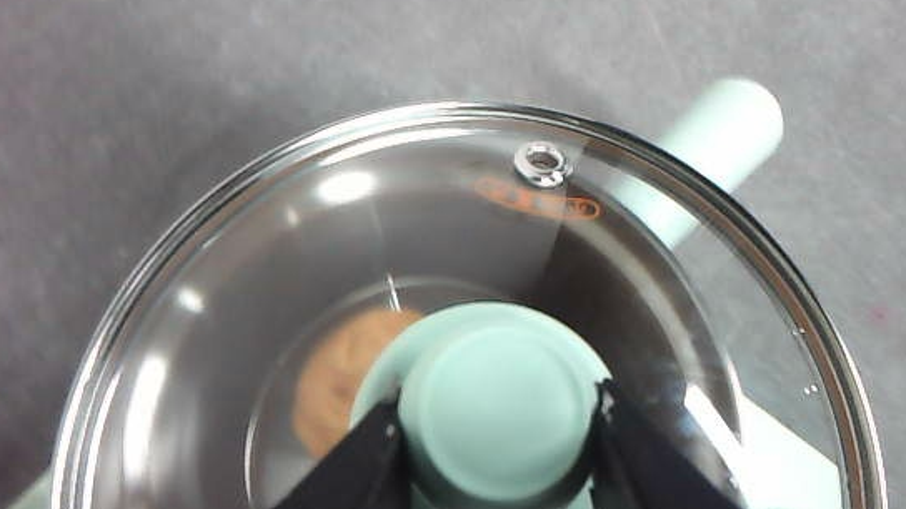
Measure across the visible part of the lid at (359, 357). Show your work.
Actual span ≈ 15.6 cm
Endpoints: (83, 363), (841, 347)
Apparent span = √((841 - 83)² + (363 - 347)²) = 758 px
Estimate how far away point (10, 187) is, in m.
0.346
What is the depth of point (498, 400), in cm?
11.0
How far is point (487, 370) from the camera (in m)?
0.112
